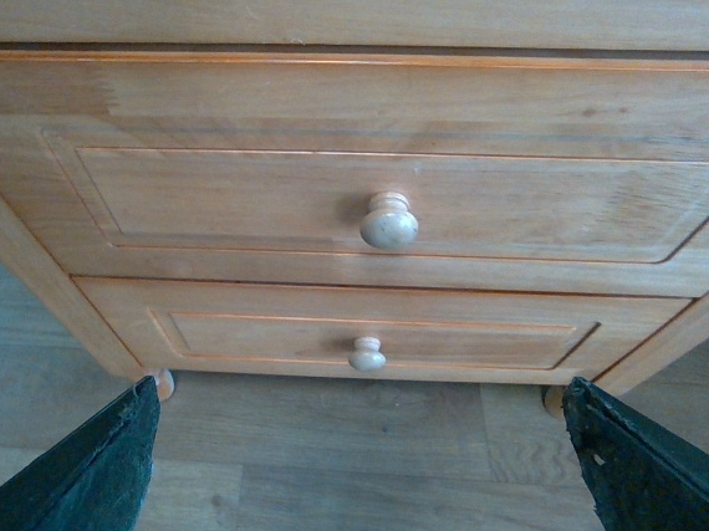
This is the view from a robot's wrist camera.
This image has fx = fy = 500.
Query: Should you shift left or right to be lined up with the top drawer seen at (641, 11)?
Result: right
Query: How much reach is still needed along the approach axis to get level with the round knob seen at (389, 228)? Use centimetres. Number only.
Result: 11.6
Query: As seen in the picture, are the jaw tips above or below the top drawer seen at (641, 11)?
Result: below
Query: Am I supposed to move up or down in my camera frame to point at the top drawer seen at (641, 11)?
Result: up
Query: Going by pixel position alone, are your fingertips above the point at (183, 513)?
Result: yes
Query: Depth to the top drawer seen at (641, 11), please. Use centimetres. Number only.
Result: 14.9
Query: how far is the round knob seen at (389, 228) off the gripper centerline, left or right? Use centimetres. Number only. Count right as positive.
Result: 2.5
